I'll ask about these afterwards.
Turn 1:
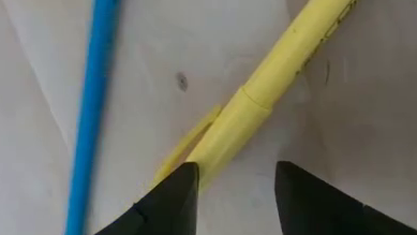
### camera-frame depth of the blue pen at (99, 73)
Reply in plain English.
The camera is 4.5 in from the blue pen at (99, 73).

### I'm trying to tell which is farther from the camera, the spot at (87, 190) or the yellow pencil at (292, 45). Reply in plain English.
Farther: the spot at (87, 190)

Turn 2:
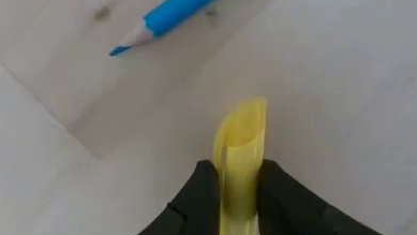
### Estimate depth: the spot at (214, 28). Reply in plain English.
Estimated at 4.4 in.

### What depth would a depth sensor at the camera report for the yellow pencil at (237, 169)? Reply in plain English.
That's 4.0 in.

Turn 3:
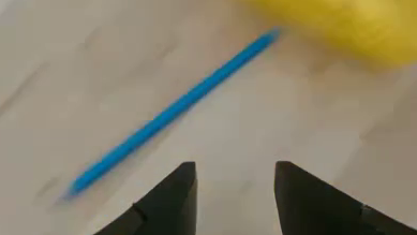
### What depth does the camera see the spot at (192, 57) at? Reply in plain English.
9.2 in or so.

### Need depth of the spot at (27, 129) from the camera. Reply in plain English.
Maybe 8.6 in.

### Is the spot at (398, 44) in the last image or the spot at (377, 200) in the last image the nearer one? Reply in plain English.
The closer one is the spot at (398, 44) in the last image.

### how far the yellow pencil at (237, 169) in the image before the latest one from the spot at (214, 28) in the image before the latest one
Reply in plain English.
Around 1.8 in.

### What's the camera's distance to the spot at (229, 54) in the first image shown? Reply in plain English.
That's 4.0 in.

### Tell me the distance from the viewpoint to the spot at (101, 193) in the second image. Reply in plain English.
The camera is 4.8 in from the spot at (101, 193) in the second image.

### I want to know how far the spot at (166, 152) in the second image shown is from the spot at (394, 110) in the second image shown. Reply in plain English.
Looks like 3.1 in.

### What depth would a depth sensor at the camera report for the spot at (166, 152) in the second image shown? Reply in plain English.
4.7 in, roughly.

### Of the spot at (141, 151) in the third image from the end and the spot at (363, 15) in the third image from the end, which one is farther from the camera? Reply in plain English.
That's the spot at (141, 151) in the third image from the end.

